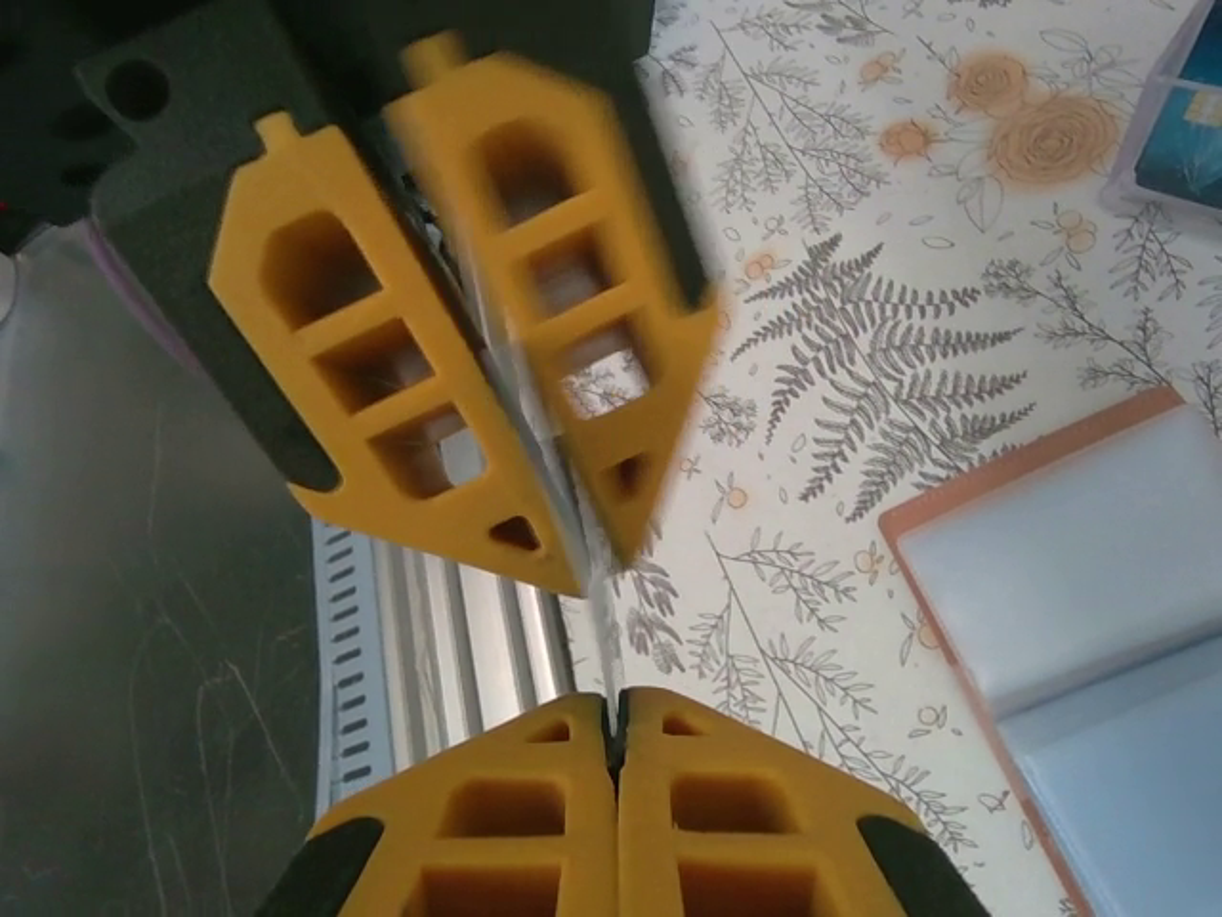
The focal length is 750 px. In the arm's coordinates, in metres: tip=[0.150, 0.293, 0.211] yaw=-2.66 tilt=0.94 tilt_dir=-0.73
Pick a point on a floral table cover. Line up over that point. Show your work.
Floral table cover: at (892, 163)
Going straight down, the gripper lands at: (870, 756)
Offset right in the picture ≈ 0.043 m
Offset up in the picture ≈ 0.238 m
Picture right, in the arm's axes = (cos(yaw), sin(yaw)) = (cos(-2.66), sin(-2.66)) = (-0.886, -0.463)
Picture up, in the arm's axes = (-sin(yaw), cos(yaw)) = (0.463, -0.886)
Move = offset right × picture right + offset up × picture up = 0.043 × (-0.886, -0.463) + 0.238 × (0.463, -0.886) = (0.072, -0.231) m
New position = tip + move = (0.150, 0.293) + (0.072, -0.231) = (0.222, 0.062) m
Distance to move = √(0.072² + (-0.231)²) = 0.242 m
Lined up already (within 0.02 m)? 0.242 ≥ 0.02, so no
